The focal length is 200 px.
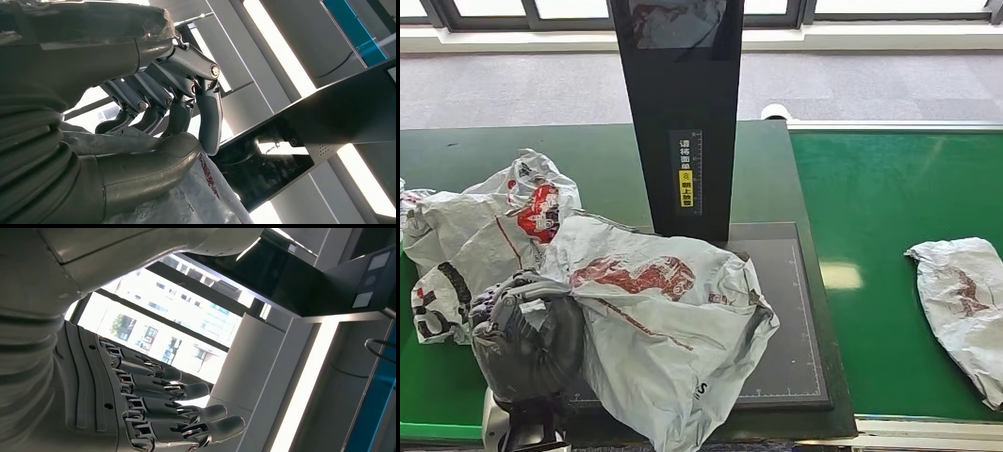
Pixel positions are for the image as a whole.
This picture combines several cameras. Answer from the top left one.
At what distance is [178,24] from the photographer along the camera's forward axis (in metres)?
1.84
